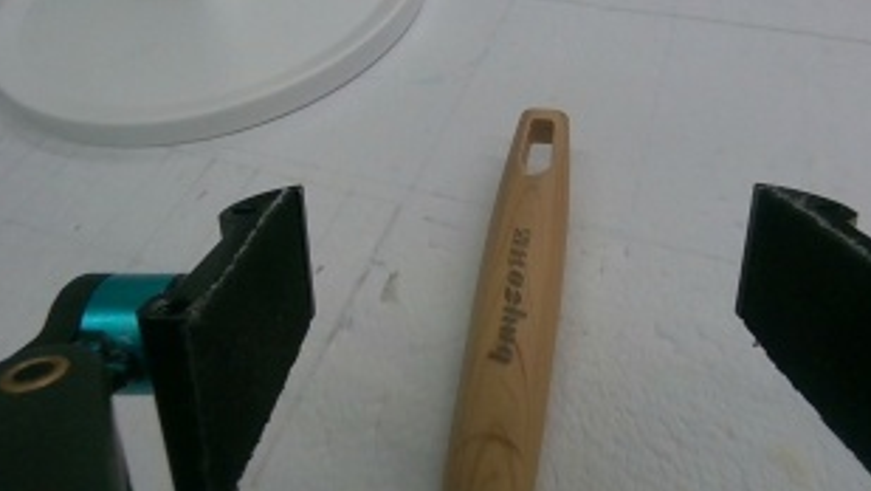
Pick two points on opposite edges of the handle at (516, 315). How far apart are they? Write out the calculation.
True span ≈ 2.1 cm
Endpoints: (475, 309), (556, 321)
Apparent span = sqrt((556 - 475)^2 + (321 - 309)^2) = 82 px
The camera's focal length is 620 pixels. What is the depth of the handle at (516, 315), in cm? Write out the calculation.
Distance = focal length * true span / apparent span = 620 * 2.1 / 82 = 15.9 cm
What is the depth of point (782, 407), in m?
0.158
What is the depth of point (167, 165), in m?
0.233
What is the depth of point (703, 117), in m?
0.226
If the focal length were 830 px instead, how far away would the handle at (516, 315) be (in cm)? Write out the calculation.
Distance = focal length * true span / apparent span = 830 * 2.1 / 82 = 21.3 cm
